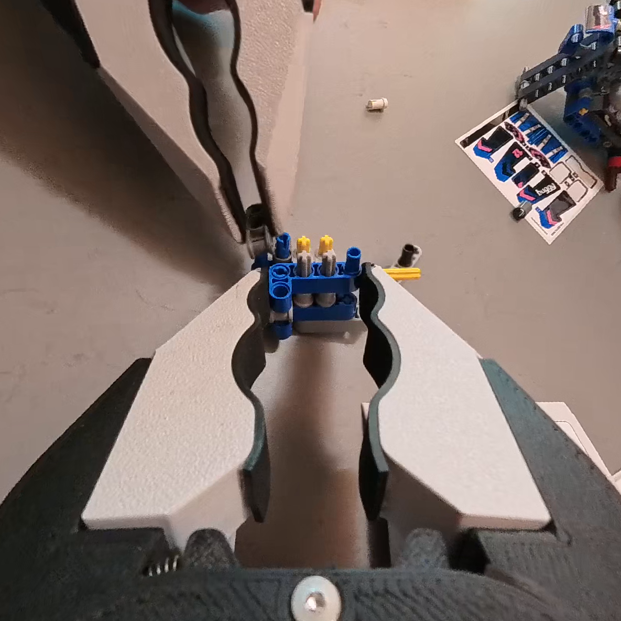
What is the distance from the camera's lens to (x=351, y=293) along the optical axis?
15.1 centimetres

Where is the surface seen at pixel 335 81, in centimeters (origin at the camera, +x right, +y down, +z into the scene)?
(1.3, -12.4, 22.7)

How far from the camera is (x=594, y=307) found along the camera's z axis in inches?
8.92

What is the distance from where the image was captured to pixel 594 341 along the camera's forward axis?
0.712 feet

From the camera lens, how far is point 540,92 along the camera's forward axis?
26.4 cm

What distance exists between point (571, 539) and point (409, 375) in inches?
1.49

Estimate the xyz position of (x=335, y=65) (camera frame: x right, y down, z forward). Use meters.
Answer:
(0.014, -0.136, 0.232)

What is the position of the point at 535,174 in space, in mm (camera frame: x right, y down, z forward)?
(136, -83, 253)

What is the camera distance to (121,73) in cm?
12.2

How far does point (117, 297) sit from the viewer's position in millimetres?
149

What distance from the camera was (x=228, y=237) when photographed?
17.1 centimetres

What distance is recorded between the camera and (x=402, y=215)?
0.207 meters

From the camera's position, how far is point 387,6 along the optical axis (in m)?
0.269

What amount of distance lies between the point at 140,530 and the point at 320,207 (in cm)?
15.6
